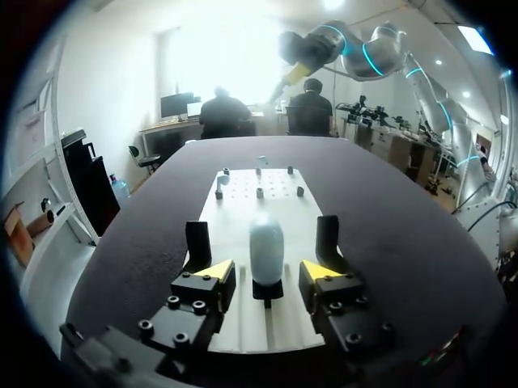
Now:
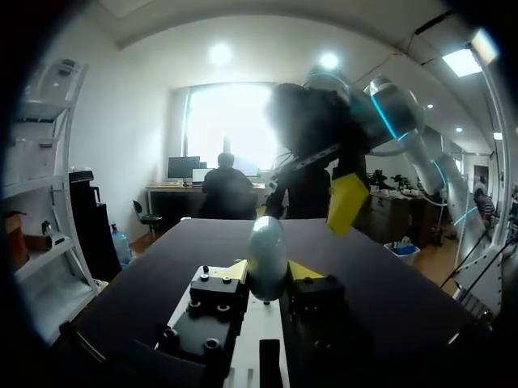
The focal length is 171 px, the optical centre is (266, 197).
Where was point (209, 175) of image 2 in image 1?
[205, 105]
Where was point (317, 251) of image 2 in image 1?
[333, 160]
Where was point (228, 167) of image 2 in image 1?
[225, 96]
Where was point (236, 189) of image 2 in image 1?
[235, 117]
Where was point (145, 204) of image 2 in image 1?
[141, 147]
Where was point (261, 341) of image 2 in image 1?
[319, 217]
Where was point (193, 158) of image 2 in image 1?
[186, 94]
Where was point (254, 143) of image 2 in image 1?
[250, 74]
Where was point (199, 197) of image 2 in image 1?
[196, 129]
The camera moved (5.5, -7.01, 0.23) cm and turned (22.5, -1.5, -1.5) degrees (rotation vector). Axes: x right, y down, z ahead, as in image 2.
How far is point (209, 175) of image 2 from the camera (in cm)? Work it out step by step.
Match in image 1: (205, 105)
Lens distortion: too large to triangulate
Estimated depth ≈ 176.3 cm
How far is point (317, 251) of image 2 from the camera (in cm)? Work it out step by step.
Match in image 1: (333, 160)
Lens distortion: too large to triangulate
Estimated depth ≈ 41.7 cm
